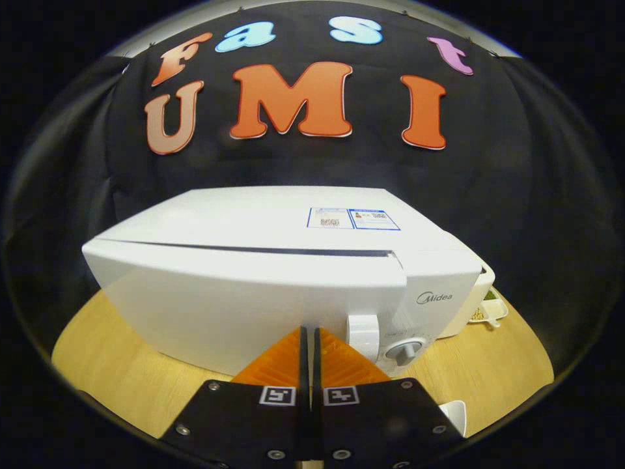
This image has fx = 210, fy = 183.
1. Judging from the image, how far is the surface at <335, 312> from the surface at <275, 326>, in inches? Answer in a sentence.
Between the surface at <335, 312> and the surface at <275, 326>, the distance is 1.8 inches.
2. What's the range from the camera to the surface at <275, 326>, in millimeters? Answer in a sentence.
The distance from the camera to the surface at <275, 326> is 138 millimeters.
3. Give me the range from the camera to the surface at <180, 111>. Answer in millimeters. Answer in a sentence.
Along the camera's viewing axis, the surface at <180, 111> is 489 millimeters out.
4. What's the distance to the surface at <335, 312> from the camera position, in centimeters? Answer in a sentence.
Seen from the camera, the surface at <335, 312> lies at a depth of 12.7 centimeters.
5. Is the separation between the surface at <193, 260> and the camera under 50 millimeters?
Nope
